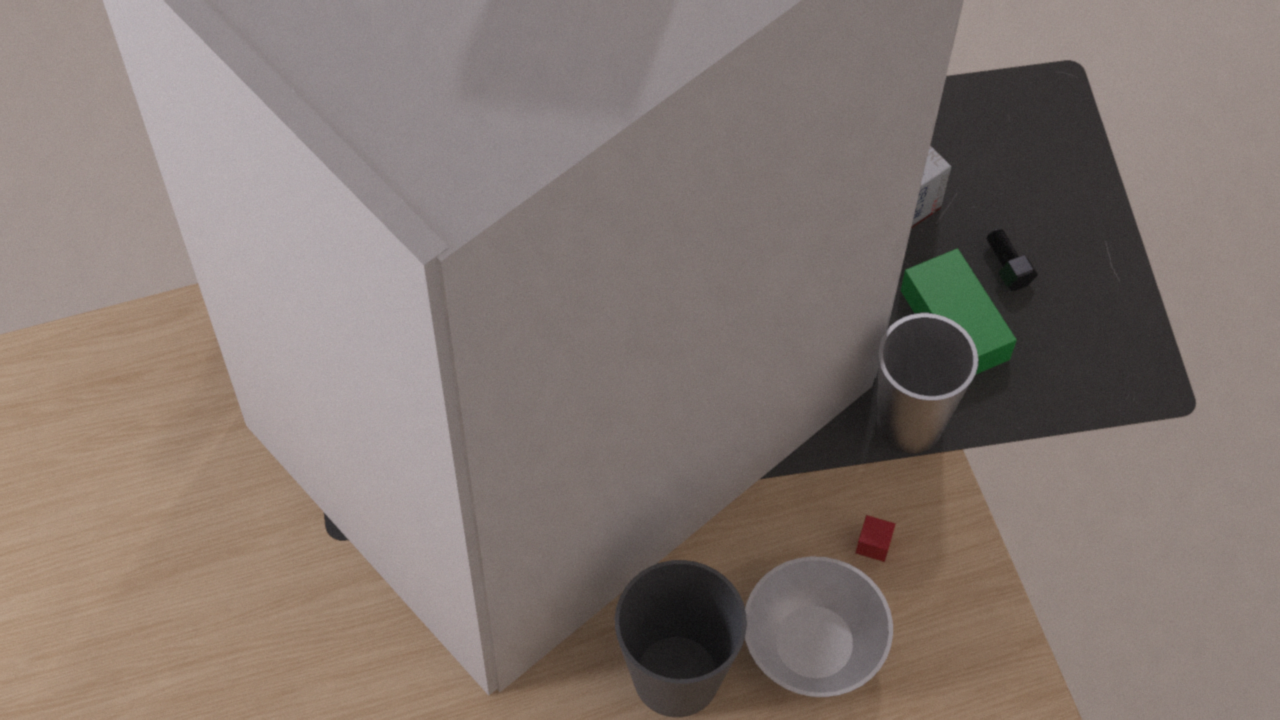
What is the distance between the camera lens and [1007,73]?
177.9cm

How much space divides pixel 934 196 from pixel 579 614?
45.8cm

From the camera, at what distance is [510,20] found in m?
1.055

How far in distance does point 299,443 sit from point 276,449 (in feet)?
0.295

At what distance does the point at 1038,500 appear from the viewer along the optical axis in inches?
100.75

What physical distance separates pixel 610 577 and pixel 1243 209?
1.557 m

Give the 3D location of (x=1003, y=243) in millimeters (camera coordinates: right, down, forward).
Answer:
(293, -94, 1673)

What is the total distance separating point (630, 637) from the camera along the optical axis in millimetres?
1470

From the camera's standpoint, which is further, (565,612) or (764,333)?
(565,612)

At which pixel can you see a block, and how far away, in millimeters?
(961, 304), 1630 millimeters

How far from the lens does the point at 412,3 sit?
1060 millimetres

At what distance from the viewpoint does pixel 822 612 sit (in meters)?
1.534

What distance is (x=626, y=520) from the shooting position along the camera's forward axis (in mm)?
1437

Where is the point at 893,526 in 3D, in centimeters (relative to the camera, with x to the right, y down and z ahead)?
(18.9, 12.4, 154.7)

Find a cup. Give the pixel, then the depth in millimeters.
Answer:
(679, 634), 1520 millimeters

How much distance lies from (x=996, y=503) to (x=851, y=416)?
988 mm

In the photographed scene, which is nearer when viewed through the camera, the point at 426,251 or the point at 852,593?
the point at 426,251

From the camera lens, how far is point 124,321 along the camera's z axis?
1651 millimetres
